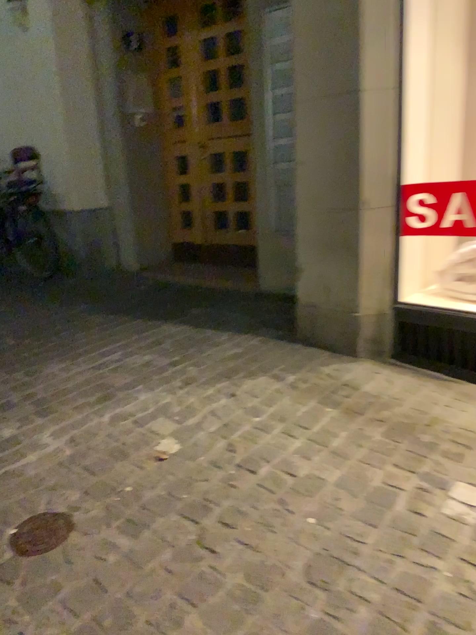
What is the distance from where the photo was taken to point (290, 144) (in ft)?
10.4

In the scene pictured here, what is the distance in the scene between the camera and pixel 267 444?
2.02m

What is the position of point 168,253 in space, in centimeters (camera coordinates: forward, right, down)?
(482, -63, -53)

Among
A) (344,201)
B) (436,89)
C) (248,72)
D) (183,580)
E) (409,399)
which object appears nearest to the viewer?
(183,580)

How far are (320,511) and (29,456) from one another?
111cm

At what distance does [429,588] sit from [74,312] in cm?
293

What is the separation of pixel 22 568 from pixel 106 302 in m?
2.54

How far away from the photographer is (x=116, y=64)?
4215 millimetres

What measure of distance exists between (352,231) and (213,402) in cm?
109

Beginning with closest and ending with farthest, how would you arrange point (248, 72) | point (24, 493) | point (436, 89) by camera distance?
point (24, 493), point (436, 89), point (248, 72)

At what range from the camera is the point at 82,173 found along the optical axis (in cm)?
432

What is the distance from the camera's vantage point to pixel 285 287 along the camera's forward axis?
3600 millimetres

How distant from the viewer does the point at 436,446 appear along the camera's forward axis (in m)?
1.97

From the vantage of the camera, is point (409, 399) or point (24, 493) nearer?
point (24, 493)

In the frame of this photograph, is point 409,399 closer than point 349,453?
No

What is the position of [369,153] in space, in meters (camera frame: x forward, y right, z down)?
(2.51, 0.64, -0.75)

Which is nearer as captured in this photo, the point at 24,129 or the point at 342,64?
the point at 342,64

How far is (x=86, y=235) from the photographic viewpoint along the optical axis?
4453 millimetres

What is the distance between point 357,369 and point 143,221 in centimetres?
273

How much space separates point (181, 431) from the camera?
2121 millimetres

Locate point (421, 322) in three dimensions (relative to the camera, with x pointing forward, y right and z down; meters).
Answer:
(2.86, 1.01, 0.07)

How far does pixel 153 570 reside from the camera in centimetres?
145

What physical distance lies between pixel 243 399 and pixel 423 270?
3.91 feet
